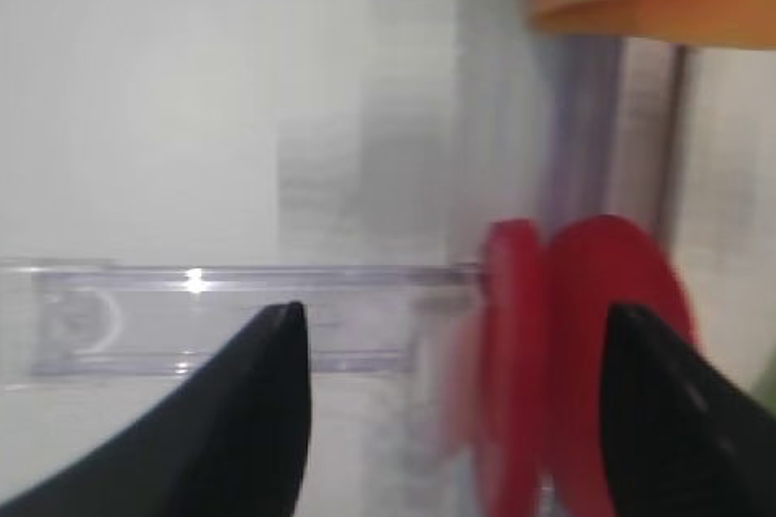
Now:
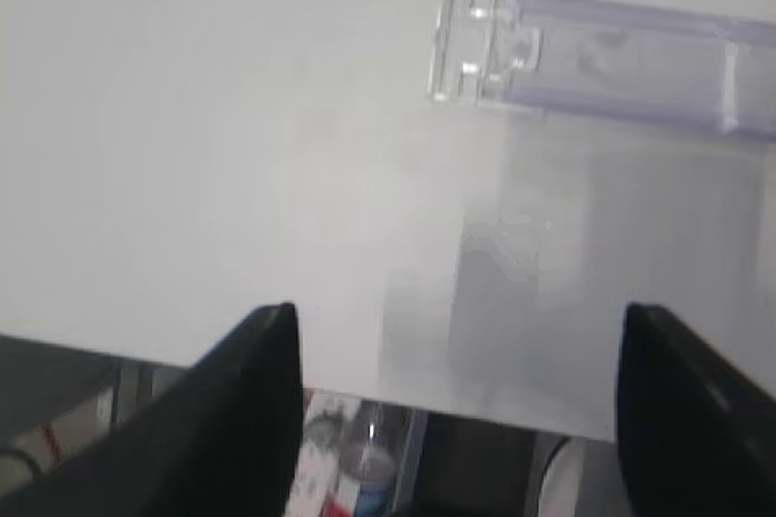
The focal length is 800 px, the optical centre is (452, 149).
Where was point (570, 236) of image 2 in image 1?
out of view
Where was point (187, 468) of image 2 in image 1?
on the gripper
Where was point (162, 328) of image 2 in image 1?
out of view
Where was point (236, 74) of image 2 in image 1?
out of view
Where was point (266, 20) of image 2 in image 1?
out of view
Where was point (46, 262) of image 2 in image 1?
out of view
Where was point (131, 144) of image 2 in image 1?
out of view
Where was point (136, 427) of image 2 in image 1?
on the gripper
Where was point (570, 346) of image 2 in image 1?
out of view
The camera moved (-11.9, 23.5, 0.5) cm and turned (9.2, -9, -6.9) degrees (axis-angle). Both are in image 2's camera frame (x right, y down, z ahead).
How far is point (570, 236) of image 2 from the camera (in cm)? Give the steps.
Match in image 1: out of view, so can't triangulate
Depth by eye ~ 23.9 cm
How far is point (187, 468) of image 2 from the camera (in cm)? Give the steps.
Match in image 1: it moves with the camera, so can't triangulate
Depth by eye ~ 7.6 cm
